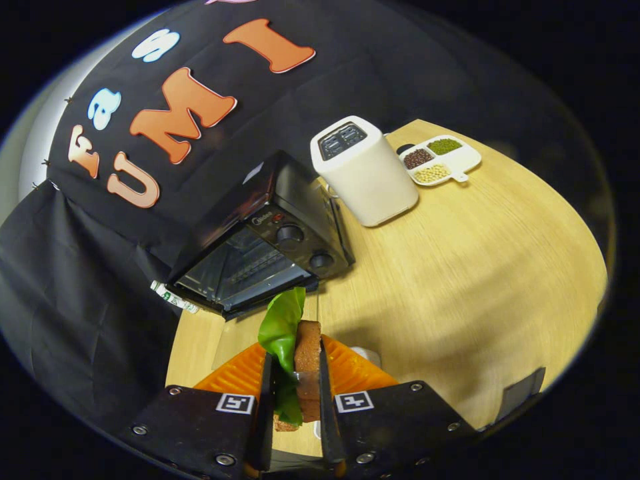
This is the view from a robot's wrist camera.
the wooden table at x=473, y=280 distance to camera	23 cm
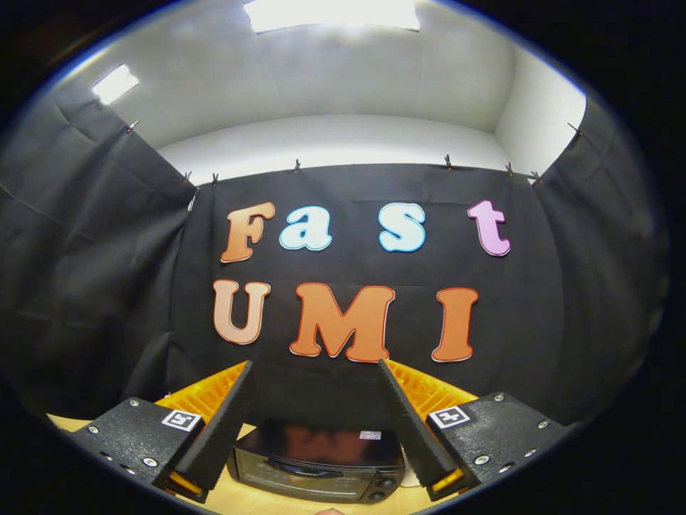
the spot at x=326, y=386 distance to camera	68 cm
